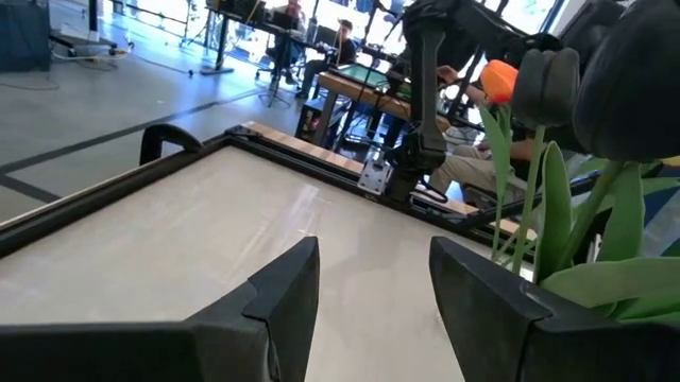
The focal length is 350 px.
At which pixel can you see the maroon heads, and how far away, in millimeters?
(638, 74), 92 millimeters

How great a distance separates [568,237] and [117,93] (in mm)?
3633

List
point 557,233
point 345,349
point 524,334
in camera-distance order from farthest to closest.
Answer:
1. point 345,349
2. point 557,233
3. point 524,334

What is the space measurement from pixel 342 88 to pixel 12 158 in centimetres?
180.4

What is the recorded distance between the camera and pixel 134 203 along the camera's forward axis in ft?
1.51

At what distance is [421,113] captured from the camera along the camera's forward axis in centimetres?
64.3

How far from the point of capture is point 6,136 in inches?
77.76

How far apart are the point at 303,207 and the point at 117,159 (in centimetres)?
202.7

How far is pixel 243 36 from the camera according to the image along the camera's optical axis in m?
4.63

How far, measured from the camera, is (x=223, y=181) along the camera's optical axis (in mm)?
583

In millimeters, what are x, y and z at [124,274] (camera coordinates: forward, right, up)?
(356, -228, -83)

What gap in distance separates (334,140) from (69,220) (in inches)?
96.21

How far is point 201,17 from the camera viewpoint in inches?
179.80

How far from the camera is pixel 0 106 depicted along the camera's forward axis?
2.23 m

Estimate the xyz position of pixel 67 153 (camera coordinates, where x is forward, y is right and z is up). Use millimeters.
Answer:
(1999, -1620, 243)

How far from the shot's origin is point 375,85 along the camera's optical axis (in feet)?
6.69

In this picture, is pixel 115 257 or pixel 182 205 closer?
pixel 115 257

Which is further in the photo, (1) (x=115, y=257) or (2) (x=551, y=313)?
(1) (x=115, y=257)
